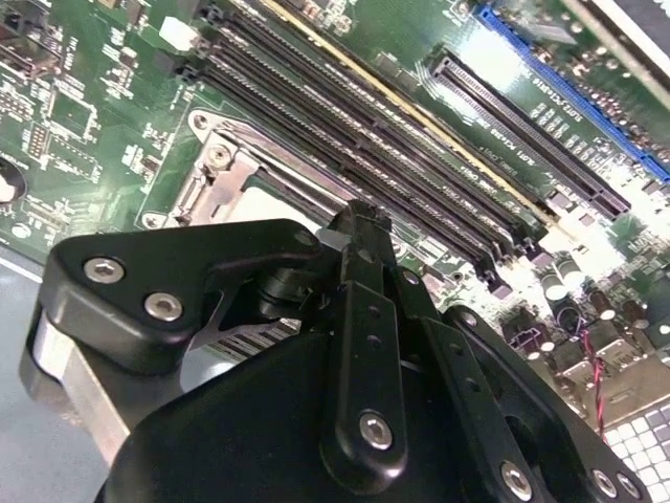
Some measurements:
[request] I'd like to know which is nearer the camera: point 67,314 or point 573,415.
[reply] point 67,314
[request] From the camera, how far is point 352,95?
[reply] 14.5 cm
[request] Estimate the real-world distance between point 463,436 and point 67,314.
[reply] 6.9 cm
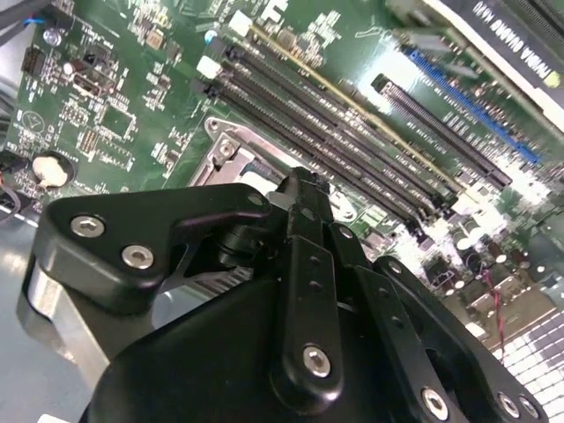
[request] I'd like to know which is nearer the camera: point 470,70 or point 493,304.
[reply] point 470,70
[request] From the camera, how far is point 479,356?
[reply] 8.9 cm
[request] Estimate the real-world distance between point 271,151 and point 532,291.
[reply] 17.7 cm
